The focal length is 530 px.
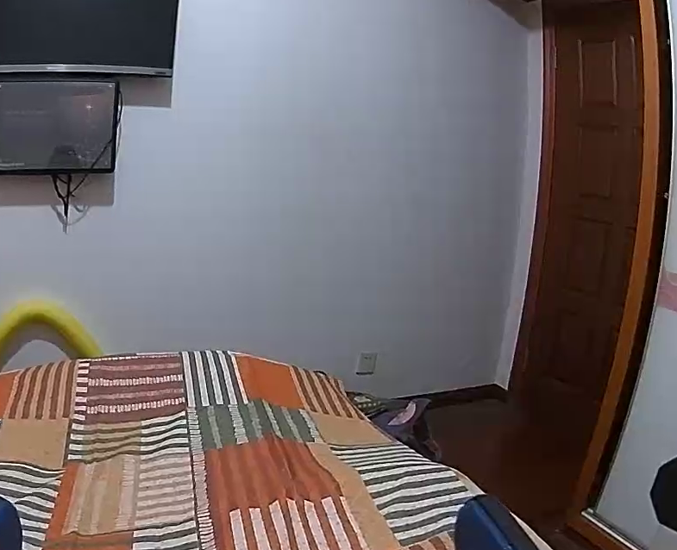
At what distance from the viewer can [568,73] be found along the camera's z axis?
2.220 meters

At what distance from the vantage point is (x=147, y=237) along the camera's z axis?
5.283 feet

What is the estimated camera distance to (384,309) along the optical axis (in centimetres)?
215.9

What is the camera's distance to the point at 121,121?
4.953 feet

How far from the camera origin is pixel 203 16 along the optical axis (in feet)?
5.203

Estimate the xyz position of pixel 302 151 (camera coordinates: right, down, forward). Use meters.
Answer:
(-0.118, -0.440, 1.848)

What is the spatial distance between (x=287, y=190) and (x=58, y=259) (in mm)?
810

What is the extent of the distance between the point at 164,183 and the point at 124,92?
325 millimetres

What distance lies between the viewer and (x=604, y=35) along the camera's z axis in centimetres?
200.7

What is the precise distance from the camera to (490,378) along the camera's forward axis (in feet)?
8.545

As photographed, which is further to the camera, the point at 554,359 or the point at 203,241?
the point at 554,359

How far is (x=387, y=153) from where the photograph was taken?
2037 mm

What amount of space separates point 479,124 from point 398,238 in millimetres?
687

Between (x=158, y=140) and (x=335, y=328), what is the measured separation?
3.157 feet

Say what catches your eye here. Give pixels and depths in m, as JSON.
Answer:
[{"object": "striped blanket", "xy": [153, 479], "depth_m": 0.650}]

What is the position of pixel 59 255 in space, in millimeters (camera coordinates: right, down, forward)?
(-846, -79, 1469)

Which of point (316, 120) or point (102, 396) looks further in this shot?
point (316, 120)

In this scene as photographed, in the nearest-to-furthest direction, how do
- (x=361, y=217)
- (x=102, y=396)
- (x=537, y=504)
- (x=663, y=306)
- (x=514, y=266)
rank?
(x=102, y=396), (x=663, y=306), (x=537, y=504), (x=361, y=217), (x=514, y=266)
